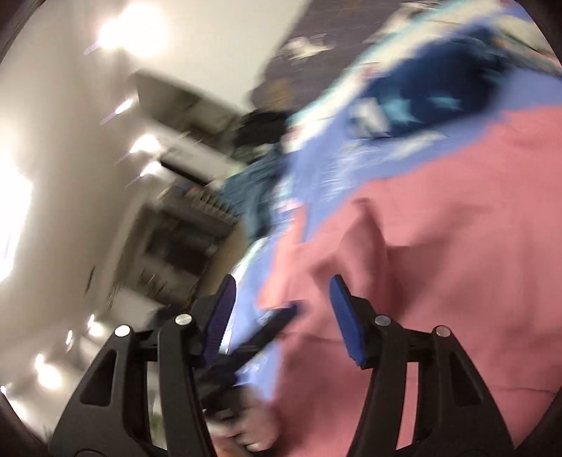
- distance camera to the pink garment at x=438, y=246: 0.133 m
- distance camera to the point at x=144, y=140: 2.903 m
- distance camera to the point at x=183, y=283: 4.384 m
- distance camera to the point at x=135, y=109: 2.159 m
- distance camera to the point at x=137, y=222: 3.988 m
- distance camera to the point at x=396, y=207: 0.197 m
